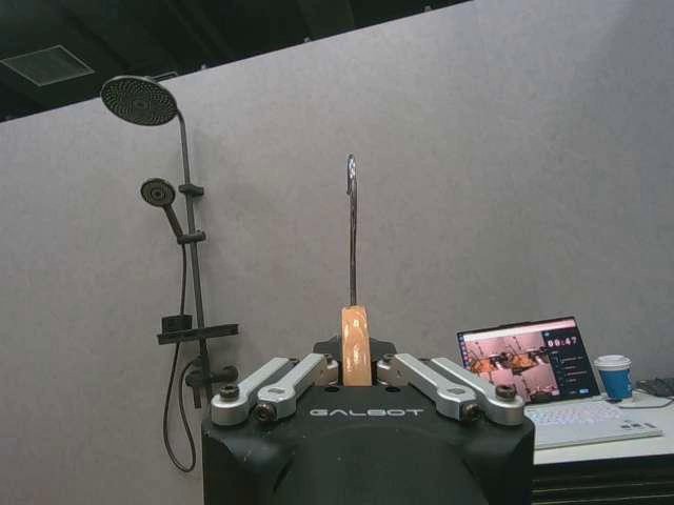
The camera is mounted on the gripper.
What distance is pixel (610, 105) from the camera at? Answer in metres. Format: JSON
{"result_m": 1.40}
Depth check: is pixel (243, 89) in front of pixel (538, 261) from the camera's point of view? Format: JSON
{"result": false}
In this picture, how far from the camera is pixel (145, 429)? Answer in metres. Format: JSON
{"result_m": 1.59}
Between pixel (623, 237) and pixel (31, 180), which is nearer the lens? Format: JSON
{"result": "pixel (623, 237)"}
